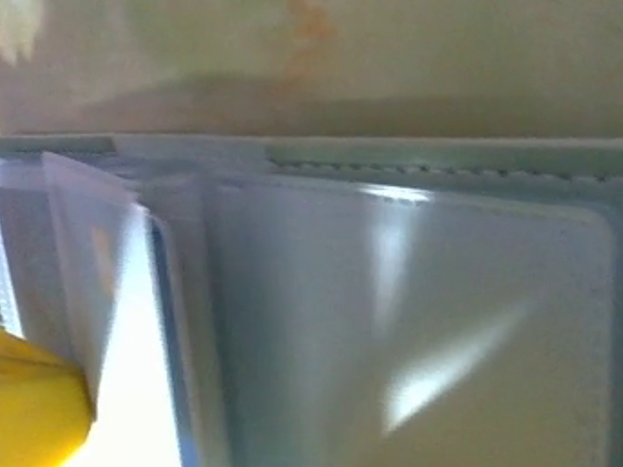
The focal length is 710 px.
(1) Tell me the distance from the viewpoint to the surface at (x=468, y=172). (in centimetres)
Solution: Maybe 7.7 cm.
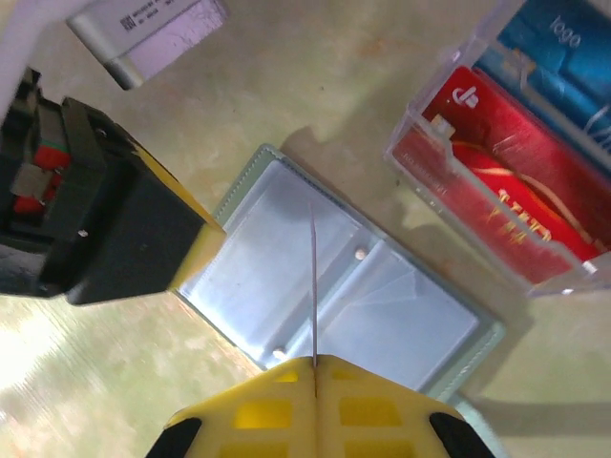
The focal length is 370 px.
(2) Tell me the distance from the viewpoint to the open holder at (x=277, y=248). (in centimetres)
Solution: Maybe 20.1 cm.
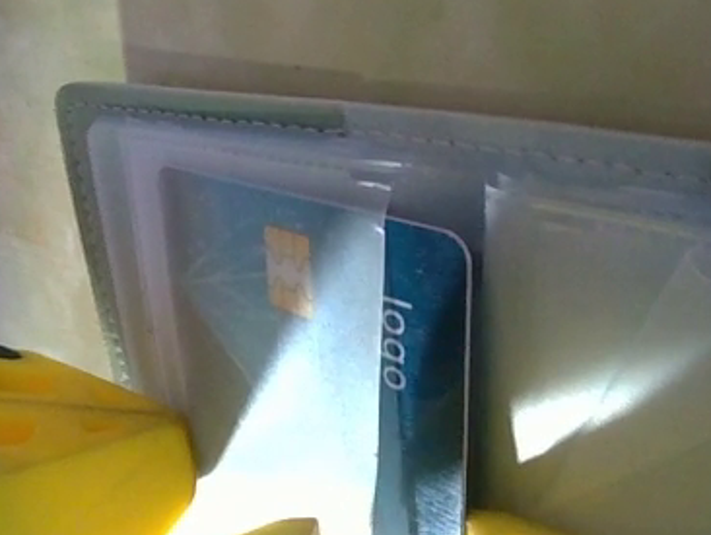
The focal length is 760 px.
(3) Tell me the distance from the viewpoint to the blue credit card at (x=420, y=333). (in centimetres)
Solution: Maybe 8.3 cm.
